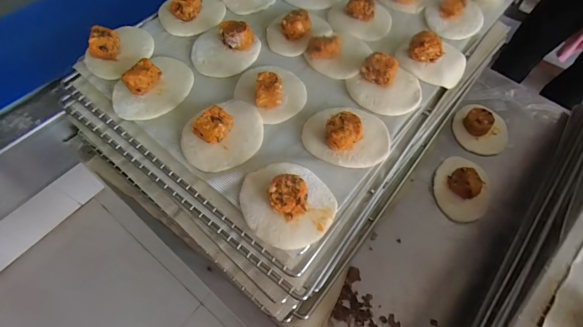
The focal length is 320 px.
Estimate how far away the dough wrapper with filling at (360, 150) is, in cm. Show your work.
Edges: (301, 131), (390, 145)
Physical size ≈ 10.5 cm
Apparent size = √((390 - 301)² + (145 - 131)²) = 90 px
Depth = focal length × physical size / apparent size = 320 × 10.5 / 90 = 37.3 cm
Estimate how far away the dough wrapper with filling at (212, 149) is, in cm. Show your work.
Edges: (181, 135), (263, 135)
Physical size ≈ 9.4 cm
Apparent size = 263 - 181 = 82 px
Depth = focal length × physical size / apparent size = 320 × 9.4 / 82 = 36.7 cm
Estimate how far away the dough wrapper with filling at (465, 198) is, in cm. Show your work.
Edges: (459, 156), (459, 223)
Physical size ≈ 9.5 cm
Apparent size = 223 - 156 = 67 px
Depth = focal length × physical size / apparent size = 320 × 9.5 / 67 = 45.4 cm
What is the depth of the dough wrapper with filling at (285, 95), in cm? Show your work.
Edges: (233, 95), (307, 95)
Physical size ≈ 9.2 cm
Apparent size = 307 - 233 = 74 px
Depth = focal length × physical size / apparent size = 320 × 9.2 / 74 = 39.8 cm
